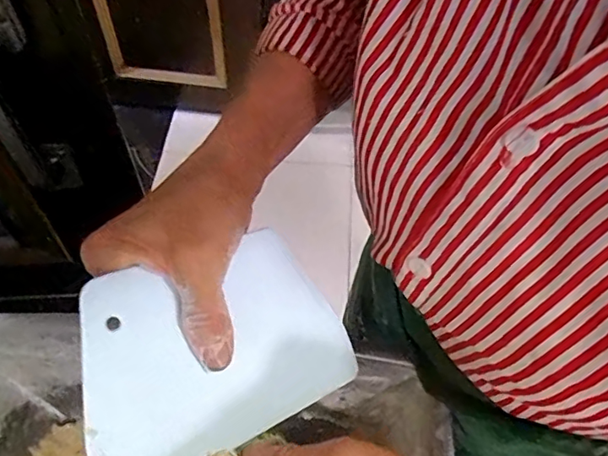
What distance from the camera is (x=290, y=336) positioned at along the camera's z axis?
297 millimetres

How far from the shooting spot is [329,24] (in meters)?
0.339

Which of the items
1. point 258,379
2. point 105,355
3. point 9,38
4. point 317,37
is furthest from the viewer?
point 9,38

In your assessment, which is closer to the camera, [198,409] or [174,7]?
[198,409]

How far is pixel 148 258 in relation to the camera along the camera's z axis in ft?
0.843

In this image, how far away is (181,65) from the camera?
68.79 inches

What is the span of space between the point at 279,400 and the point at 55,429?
1.477 ft

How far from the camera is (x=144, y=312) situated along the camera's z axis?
10.23 inches

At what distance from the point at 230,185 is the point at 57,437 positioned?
486 millimetres

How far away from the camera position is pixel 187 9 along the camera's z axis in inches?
61.79

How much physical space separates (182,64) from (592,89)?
5.622ft

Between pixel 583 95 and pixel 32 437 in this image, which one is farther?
pixel 32 437

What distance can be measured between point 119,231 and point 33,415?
0.424m

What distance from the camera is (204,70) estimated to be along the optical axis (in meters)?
1.813

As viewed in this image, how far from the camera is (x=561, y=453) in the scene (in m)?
0.351

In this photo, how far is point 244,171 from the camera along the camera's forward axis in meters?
0.291

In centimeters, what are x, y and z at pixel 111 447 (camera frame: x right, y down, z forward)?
(-8.4, 9.6, 23.5)

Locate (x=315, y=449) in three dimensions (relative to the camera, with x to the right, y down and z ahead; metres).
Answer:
(0.005, 0.098, 0.234)

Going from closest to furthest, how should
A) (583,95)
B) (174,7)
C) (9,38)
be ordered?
(583,95) → (9,38) → (174,7)

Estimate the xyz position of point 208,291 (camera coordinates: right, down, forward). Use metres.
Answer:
(-0.045, 0.030, 0.255)

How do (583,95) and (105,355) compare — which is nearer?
(583,95)

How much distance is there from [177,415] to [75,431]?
45.2 centimetres

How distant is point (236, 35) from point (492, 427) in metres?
1.715
